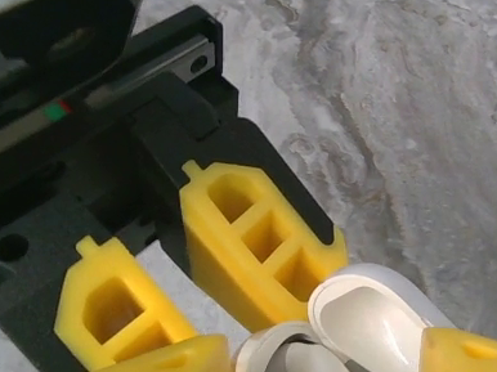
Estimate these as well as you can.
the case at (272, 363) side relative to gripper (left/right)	left
